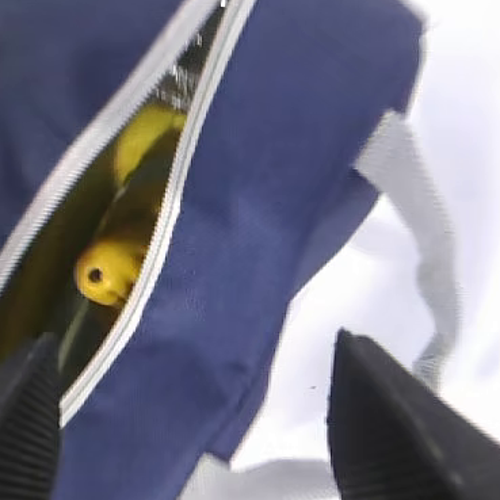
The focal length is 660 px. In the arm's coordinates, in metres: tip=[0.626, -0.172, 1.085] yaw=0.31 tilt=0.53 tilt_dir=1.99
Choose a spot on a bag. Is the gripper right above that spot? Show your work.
Bag: at (263, 186)
Spot straight below the gripper: (202, 356)
Gap right in the picture ≈ 0.017 m
Gap up in the picture ≈ 0.047 m
Picture right, in the arm's axes = (cos(yaw), sin(yaw)) = (cos(0.31), sin(0.31)) = (0.952, 0.305)
Picture up, in the arm's axes = (-sin(yaw), cos(yaw)) = (-0.305, 0.952)
Move = gap right × picture right + gap up × picture up = 0.017 × (0.952, 0.305) + 0.047 × (-0.305, 0.952) = (0.002, 0.050) m
New position = tip + move = (0.626, -0.172) + (0.002, 0.050) = (0.628, -0.122) m
Distance to move = √(0.002² + 0.050²) = 0.050 m
Lined up (within 0.02 m)? 0.050 ≥ 0.02, so no
